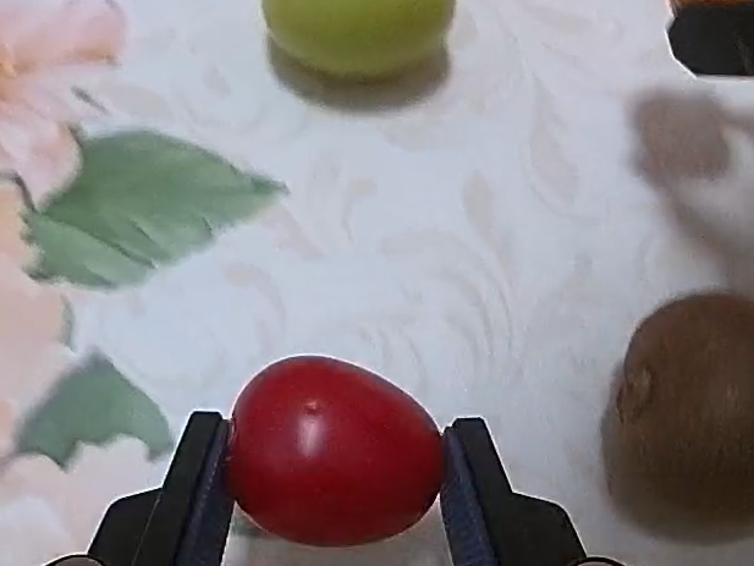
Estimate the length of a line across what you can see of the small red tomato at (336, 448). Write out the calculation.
True size ~ 2.8 cm
Endpoints: (329, 546), (344, 362)
Size in the image = sqrt((344 - 329)**2 + (546 - 362)**2) = 185 px
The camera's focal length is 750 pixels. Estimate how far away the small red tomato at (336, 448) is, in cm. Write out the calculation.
Depth = focal length * true size / size in the image = 750 * 2.8 / 185 = 11.4 cm
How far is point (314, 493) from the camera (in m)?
0.104
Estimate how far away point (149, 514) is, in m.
0.092
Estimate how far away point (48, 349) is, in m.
0.177
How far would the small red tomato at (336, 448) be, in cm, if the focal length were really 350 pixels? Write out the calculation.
Depth = focal length * true size / size in the image = 350 * 2.8 / 185 = 5.3 cm
